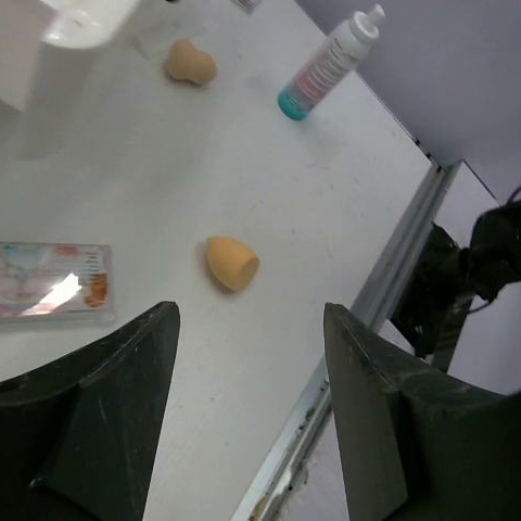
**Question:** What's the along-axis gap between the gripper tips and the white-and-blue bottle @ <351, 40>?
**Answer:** The white-and-blue bottle @ <351, 40>: 37.9 centimeters.

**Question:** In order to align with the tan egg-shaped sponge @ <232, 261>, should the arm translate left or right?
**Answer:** Easy: left.

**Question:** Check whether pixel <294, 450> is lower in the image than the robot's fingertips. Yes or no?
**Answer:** Yes.

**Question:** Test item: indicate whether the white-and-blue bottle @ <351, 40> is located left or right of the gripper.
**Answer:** For the white-and-blue bottle @ <351, 40>, it's right.

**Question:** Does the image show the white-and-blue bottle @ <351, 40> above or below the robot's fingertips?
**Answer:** In the image, the white-and-blue bottle @ <351, 40> is above the robot's fingertips.

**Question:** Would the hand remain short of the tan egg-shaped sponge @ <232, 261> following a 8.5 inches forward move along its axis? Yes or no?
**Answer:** No.

